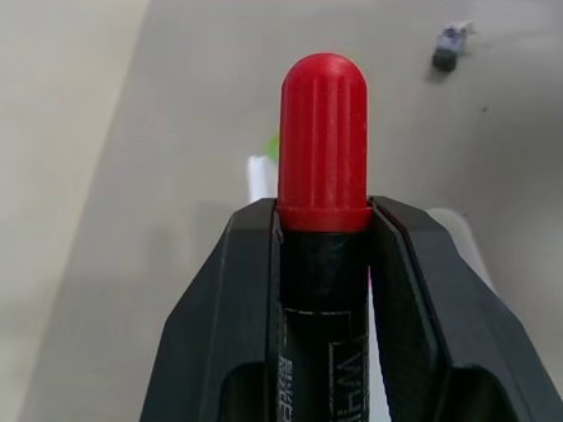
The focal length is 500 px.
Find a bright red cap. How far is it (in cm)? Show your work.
Position in the image: (323, 143)
Endpoints: (323, 53), (323, 231)
Size in the image = 231 − 53 = 178 px
Physical size ≈ 3.4 cm
Depth = focal length × physical size / size in the image = 500 × 3.4 / 178 = 9.6 cm
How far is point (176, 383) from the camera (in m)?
0.059
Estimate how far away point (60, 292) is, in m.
0.345
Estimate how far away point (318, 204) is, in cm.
9.0
